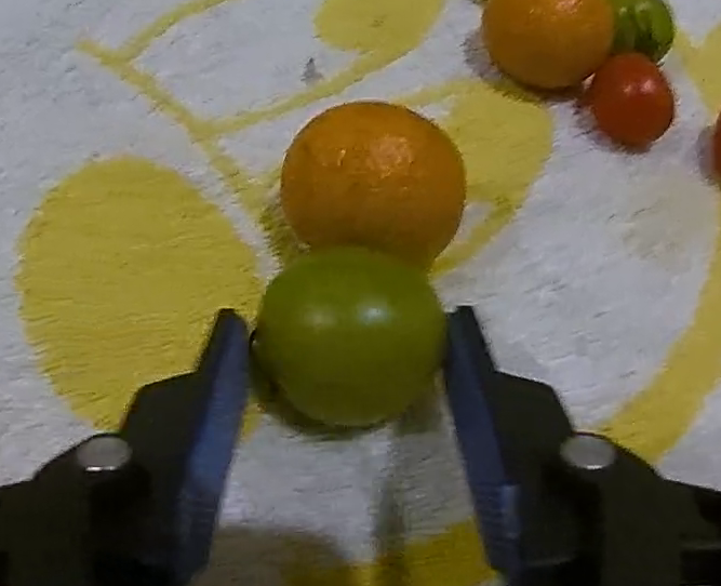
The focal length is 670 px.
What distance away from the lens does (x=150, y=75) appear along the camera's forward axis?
0.551 ft

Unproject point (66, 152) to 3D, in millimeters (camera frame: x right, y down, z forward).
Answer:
(-73, -32, 152)

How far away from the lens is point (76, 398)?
0.125 meters

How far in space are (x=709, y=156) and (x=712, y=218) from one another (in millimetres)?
26

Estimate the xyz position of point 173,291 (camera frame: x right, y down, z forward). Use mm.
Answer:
(-40, 0, 140)

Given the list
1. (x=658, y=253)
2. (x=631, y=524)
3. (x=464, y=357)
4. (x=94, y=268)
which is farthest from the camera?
(x=658, y=253)

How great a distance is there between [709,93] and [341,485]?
0.582ft

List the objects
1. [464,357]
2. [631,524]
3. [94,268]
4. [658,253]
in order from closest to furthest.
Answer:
[631,524] < [464,357] < [94,268] < [658,253]

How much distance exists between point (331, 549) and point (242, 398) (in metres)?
0.036

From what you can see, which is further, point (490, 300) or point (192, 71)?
point (192, 71)

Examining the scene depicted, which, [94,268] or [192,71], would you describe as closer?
[94,268]

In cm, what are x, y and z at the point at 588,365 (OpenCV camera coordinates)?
(5.1, 1.8, 14.6)

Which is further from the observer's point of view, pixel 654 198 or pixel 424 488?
pixel 654 198

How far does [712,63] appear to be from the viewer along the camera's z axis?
0.209 metres

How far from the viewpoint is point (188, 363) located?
13.4 cm

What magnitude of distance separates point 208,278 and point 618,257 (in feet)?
0.330

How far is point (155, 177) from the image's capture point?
0.153 m

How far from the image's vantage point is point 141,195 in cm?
15.1

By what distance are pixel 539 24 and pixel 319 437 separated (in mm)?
122

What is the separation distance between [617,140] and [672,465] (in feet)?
0.306

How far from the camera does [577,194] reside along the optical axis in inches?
6.72

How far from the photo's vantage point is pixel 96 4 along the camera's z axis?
0.580 ft

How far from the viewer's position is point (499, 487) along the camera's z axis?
8.4 cm
